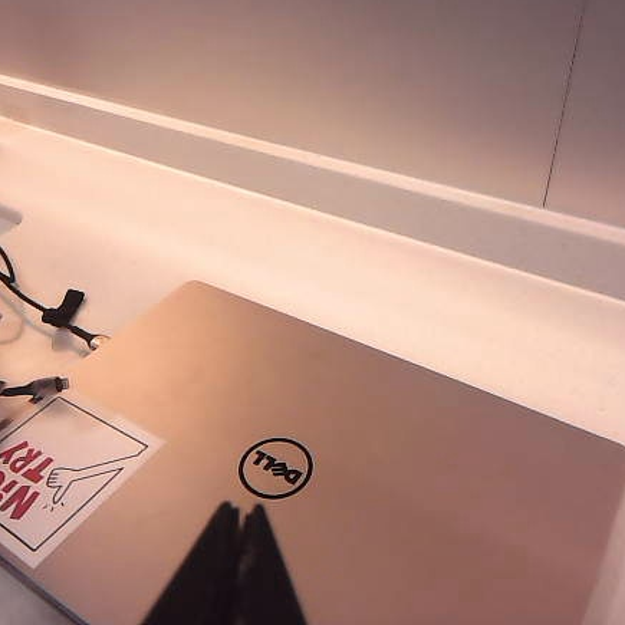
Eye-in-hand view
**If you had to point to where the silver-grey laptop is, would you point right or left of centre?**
right

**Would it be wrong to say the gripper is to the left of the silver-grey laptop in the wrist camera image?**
no

